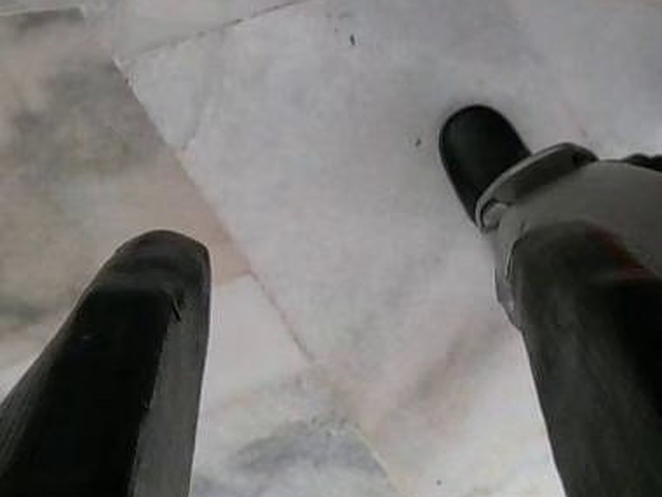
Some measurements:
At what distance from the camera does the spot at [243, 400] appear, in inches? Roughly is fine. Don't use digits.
Twenty-seven inches.

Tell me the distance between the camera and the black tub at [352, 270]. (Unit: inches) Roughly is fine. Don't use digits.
No black tub visible.

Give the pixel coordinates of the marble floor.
[270, 143]

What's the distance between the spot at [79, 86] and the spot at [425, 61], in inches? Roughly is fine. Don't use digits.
Twelve inches.

